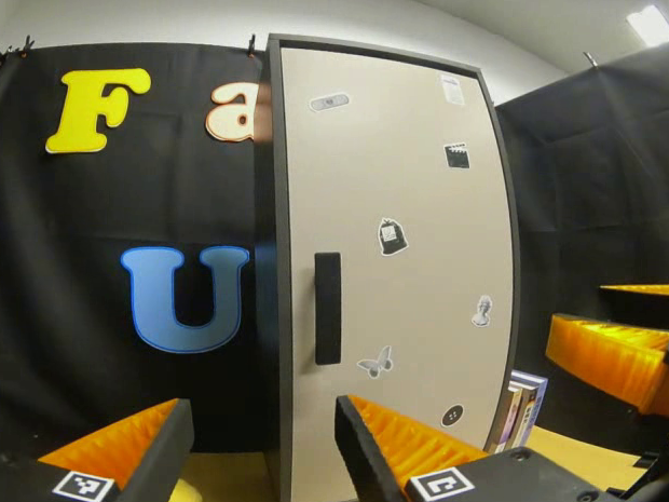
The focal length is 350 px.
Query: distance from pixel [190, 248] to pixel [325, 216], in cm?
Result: Around 52.0 centimeters, point to point.
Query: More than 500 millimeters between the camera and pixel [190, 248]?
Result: yes
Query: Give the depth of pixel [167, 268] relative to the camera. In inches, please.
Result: 30.6 inches from the camera.
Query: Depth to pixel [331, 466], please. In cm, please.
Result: Roughly 41.3 centimeters.
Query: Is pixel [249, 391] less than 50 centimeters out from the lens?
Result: no
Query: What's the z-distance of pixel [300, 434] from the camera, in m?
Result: 0.404 meters, roughly.
